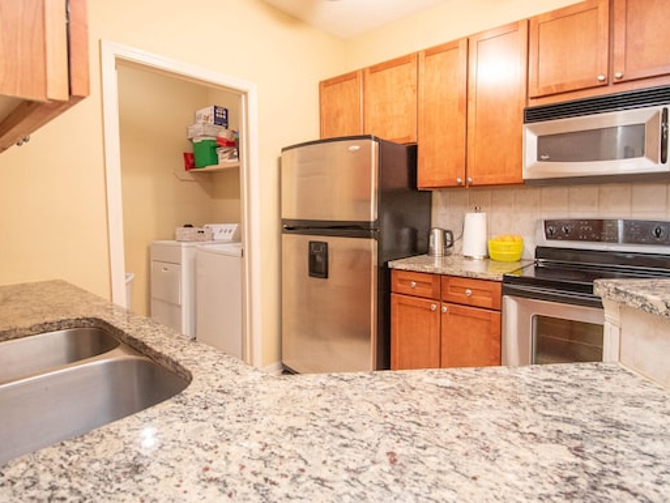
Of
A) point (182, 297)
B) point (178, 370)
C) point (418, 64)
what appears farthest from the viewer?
point (182, 297)

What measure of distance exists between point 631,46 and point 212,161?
2.96 m

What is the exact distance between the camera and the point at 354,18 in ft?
9.32

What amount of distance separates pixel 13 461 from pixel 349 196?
203cm

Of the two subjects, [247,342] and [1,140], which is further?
[247,342]

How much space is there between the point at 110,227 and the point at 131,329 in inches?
46.7

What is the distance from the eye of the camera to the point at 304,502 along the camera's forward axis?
381 millimetres

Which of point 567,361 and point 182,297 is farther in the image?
point 182,297

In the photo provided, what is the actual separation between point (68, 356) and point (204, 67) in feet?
5.96

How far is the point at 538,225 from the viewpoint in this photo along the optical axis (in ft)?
7.74

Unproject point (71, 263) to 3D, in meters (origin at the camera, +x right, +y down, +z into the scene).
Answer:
(-1.26, 0.06, 1.90)

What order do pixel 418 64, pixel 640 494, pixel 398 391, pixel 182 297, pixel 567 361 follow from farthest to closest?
pixel 182 297 > pixel 418 64 > pixel 567 361 > pixel 398 391 > pixel 640 494

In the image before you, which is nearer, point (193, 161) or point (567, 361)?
point (567, 361)

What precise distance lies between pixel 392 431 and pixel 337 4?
285 cm

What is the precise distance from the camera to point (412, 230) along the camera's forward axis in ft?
8.54

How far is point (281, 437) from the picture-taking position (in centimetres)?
50

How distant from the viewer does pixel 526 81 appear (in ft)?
6.81

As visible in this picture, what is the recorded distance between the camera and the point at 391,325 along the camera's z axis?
2.42 m

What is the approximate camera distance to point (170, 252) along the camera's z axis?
10.7 ft

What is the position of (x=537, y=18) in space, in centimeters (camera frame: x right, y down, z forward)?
(106, -122, 203)

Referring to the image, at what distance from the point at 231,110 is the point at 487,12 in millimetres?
2337

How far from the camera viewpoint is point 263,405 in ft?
1.93

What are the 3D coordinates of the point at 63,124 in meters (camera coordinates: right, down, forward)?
(-1.25, -0.58, 1.82)
